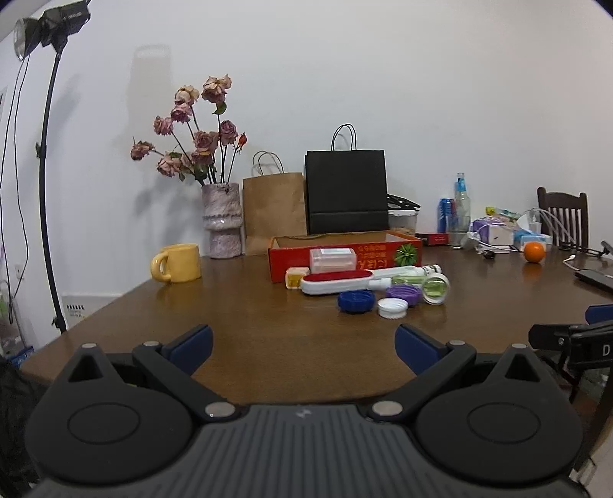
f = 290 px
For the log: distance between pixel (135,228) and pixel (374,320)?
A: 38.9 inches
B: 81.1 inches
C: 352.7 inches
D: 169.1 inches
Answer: A
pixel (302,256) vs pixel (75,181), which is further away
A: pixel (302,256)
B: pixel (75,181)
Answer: B
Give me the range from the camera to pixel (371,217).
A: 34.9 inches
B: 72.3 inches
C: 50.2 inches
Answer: A
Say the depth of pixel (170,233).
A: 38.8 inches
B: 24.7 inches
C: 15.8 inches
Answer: A
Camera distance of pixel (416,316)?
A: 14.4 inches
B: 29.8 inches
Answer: A
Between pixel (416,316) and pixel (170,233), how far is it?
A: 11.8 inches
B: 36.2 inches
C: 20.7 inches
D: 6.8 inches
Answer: B
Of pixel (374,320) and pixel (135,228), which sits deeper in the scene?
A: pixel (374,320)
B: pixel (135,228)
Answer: B
